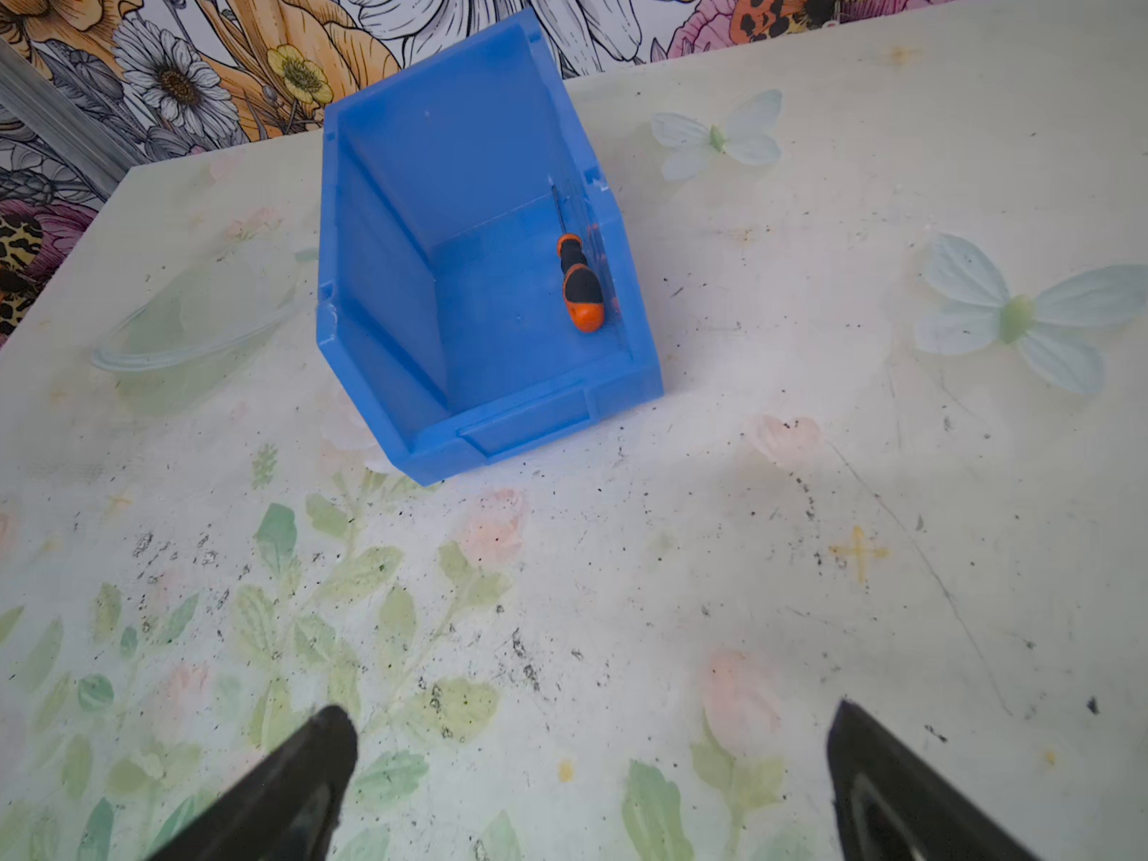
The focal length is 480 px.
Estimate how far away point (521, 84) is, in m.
0.330
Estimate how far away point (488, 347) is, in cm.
35.0
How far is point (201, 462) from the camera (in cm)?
38.1
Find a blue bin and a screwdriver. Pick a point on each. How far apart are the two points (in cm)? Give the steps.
Blue bin: at (469, 372), depth ~ 34.6 cm
Screwdriver: at (584, 300), depth ~ 31.3 cm
Difference in the image plane ~ 9.1 cm
Depth difference = 34.6 - 31.3 = 3.3 cm
Total distance = sqrt(difference in the image plane**2 + depth difference**2) = sqrt(9.1**2 + 3.3**2) = 9.7 cm
